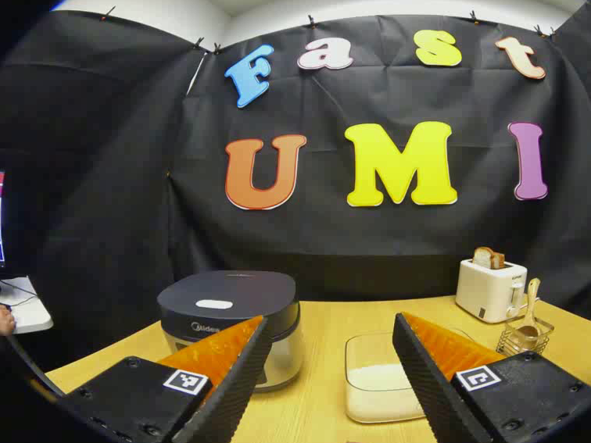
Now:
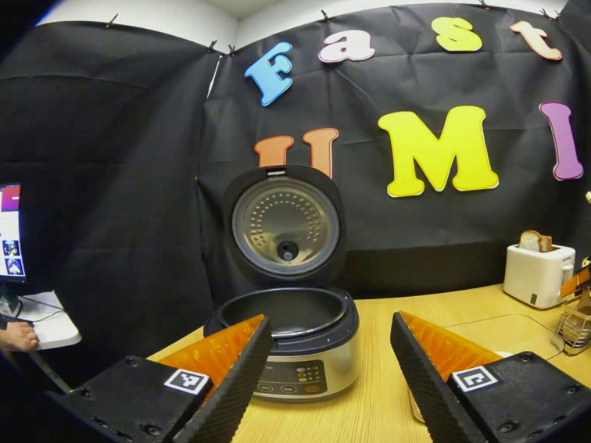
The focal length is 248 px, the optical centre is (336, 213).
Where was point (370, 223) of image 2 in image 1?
[329, 229]
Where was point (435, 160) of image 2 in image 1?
[395, 173]
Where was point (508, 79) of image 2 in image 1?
[482, 96]
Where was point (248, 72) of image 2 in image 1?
[228, 72]
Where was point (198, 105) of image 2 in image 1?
[177, 101]
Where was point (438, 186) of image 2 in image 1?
[397, 198]
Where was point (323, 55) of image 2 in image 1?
[302, 61]
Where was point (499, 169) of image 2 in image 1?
[459, 186]
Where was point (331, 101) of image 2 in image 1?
[303, 108]
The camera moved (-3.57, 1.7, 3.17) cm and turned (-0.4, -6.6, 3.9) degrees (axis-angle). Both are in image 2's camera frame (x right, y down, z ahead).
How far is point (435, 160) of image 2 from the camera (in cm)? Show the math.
In image 1: (395, 173)
Lens distortion: too large to triangulate
Estimated depth ~ 65.4 cm
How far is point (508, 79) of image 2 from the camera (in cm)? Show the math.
In image 1: (482, 96)
Lens distortion: too large to triangulate
Estimated depth ~ 54.5 cm
